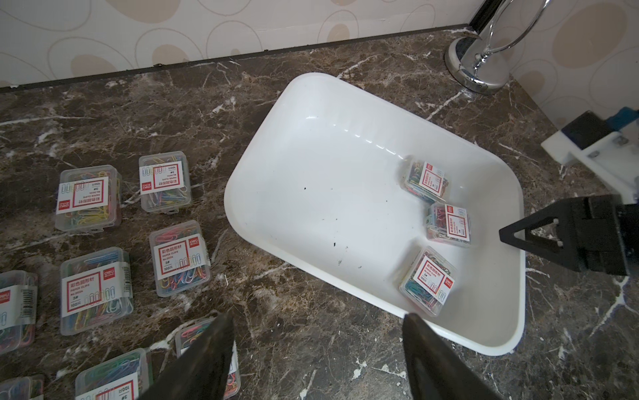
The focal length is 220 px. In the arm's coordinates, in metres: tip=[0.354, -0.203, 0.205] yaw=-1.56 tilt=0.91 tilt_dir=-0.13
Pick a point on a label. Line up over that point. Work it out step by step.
Label: at (81, 195)
Where the gripper would land: (287, 315)
Offset right in the image ≈ -0.241 m
Offset up in the image ≈ 0.116 m
Image right, in the arm's axes = (cos(yaw), sin(yaw)) = (cos(-1.56), sin(-1.56)) = (0.011, -1.000)
Image up, in the arm's axes = (-sin(yaw), cos(yaw)) = (1.000, 0.011)
Move = offset right × image right + offset up × image up = -0.241 × (0.011, -1.000) + 0.116 × (1.000, 0.011) = (0.113, 0.242) m
Goal = tip + move = (0.354, -0.203) + (0.113, 0.242) = (0.467, 0.039) m
Length of the move = √(0.113² + 0.242²) = 0.267 m
Already lined up (within 0.02 m)? 0.267 ≥ 0.02, so no
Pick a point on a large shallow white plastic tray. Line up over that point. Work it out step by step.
Large shallow white plastic tray: at (318, 203)
Where the gripper would land: (287, 315)
Offset right in the image ≈ 0.035 m
Offset up in the image ≈ 0.135 m
Image right, in the arm's axes = (cos(yaw), sin(yaw)) = (cos(-1.56), sin(-1.56)) = (0.011, -1.000)
Image up, in the arm's axes = (-sin(yaw), cos(yaw)) = (1.000, 0.011)
Move = offset right × image right + offset up × image up = 0.035 × (0.011, -1.000) + 0.135 × (1.000, 0.011) = (0.135, -0.034) m
Goal = tip + move = (0.354, -0.203) + (0.135, -0.034) = (0.489, -0.237) m
Length of the move = √(0.135² + (-0.034)²) = 0.139 m
Already lined up (within 0.02 m)? 0.139 ≥ 0.02, so no
